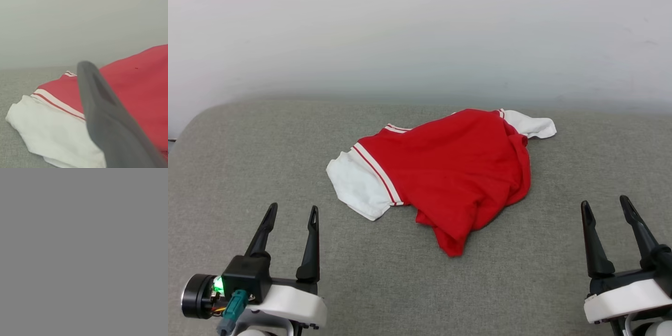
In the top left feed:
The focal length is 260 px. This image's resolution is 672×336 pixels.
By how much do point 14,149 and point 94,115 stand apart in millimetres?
240

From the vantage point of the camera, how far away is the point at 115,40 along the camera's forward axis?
65.7 cm

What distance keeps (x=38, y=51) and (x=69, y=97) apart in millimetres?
295

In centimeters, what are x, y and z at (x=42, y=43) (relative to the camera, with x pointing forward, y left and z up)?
(62.9, 10.0, 9.9)

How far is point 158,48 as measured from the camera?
443 millimetres

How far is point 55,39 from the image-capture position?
2.068 feet

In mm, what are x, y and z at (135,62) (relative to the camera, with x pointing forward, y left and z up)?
(419, -77, 34)

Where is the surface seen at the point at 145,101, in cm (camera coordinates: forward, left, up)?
(35.4, -7.6, -2.1)

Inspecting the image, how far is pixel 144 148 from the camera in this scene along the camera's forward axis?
0.246 ft

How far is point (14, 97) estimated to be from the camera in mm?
393

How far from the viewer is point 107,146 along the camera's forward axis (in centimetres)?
8.3

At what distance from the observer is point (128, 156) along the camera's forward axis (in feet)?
0.246

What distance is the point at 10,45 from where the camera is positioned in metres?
0.618

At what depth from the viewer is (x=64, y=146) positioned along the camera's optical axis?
30.0 centimetres
